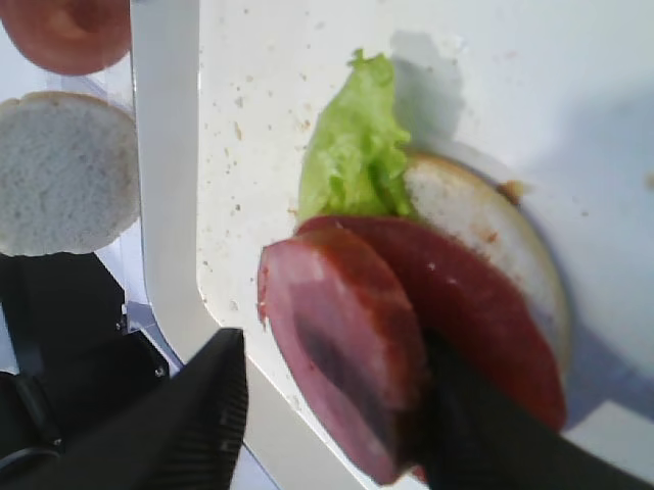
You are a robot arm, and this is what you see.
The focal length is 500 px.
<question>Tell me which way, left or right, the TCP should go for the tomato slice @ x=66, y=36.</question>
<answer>left</answer>
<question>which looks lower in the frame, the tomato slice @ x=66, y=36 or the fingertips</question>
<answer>the fingertips</answer>
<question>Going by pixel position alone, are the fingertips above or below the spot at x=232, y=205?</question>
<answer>below</answer>
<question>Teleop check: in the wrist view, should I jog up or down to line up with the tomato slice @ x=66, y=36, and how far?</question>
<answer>up 72mm</answer>
